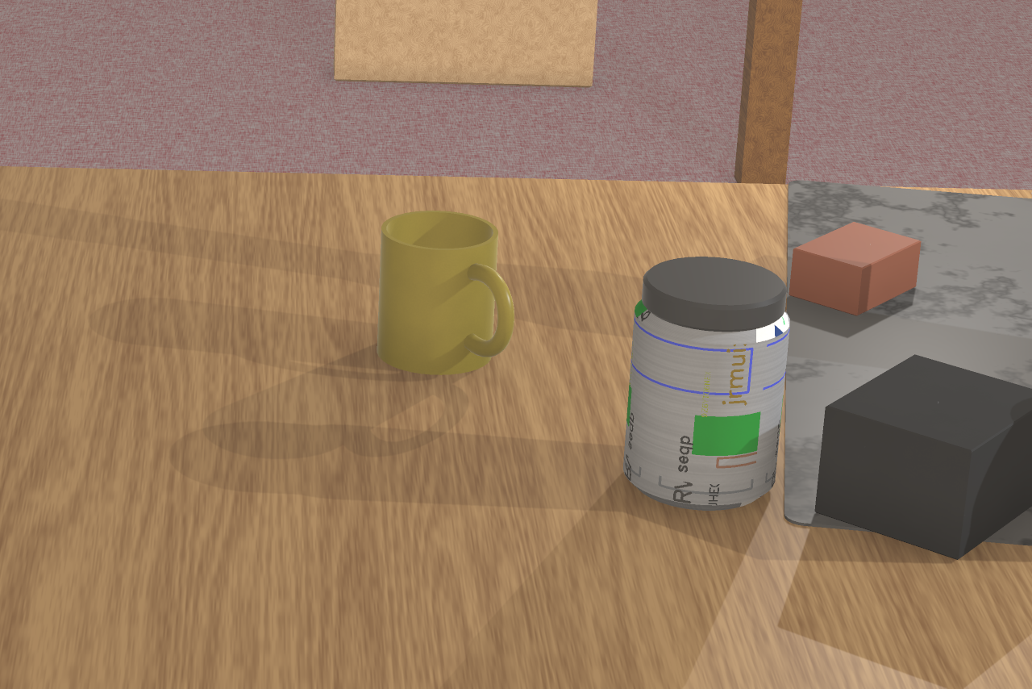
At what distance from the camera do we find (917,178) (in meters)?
4.06

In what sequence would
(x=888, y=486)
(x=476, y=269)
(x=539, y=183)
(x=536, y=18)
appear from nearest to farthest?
(x=888, y=486), (x=476, y=269), (x=539, y=183), (x=536, y=18)

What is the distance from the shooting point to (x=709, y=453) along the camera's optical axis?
1.45m

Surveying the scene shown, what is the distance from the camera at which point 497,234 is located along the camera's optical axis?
1.63 meters

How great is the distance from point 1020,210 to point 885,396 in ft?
1.75

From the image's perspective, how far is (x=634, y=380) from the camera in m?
1.47

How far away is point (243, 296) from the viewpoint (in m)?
1.73

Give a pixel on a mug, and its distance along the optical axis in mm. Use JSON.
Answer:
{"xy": [441, 294], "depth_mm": 1609}

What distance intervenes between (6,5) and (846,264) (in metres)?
3.17

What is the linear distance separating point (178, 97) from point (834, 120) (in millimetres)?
1022

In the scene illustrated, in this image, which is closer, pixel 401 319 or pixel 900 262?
pixel 401 319

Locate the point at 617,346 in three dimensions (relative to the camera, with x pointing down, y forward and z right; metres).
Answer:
(0.001, 1.685, 0.062)

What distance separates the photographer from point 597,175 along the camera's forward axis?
4.00 meters

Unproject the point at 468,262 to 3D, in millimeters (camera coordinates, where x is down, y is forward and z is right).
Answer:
(-48, 1607, -28)

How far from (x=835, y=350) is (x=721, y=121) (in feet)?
8.56

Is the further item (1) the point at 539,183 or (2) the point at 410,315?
(1) the point at 539,183

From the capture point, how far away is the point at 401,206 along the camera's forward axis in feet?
6.25

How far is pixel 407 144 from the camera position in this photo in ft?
13.40
